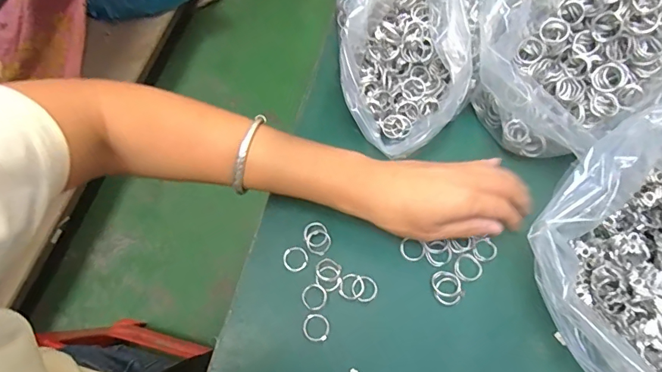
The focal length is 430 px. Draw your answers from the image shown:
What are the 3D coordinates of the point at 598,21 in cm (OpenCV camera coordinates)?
(20.9, -12.9, 33.8)

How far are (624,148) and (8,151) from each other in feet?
1.143

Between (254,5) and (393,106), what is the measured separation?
1073mm

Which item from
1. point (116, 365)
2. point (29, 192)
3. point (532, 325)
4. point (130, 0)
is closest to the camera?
point (29, 192)

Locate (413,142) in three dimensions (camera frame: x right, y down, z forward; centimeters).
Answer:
(7.0, -3.7, 36.9)

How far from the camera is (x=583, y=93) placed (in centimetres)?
35.2

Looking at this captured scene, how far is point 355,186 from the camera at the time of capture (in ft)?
1.055

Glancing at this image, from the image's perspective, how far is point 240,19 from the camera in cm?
130.3

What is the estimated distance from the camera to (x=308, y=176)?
319 millimetres

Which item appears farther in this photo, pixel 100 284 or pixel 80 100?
pixel 100 284

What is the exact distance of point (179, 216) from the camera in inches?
46.39

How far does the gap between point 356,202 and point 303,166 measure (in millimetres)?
47

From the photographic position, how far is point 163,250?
1186 millimetres

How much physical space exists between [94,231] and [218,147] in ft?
3.230

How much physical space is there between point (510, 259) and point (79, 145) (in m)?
0.343

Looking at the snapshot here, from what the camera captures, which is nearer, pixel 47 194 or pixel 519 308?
pixel 47 194

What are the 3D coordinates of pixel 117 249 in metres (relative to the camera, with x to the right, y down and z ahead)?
(-0.571, 0.170, 1.157)

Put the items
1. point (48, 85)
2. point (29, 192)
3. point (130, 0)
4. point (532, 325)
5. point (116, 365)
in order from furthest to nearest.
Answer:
1. point (130, 0)
2. point (116, 365)
3. point (532, 325)
4. point (48, 85)
5. point (29, 192)

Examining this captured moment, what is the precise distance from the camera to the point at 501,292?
0.360m

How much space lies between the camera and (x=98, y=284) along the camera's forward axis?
1.060 m

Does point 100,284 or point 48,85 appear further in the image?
point 100,284

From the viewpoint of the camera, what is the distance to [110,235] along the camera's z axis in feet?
3.751

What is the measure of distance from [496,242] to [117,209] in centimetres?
103.1
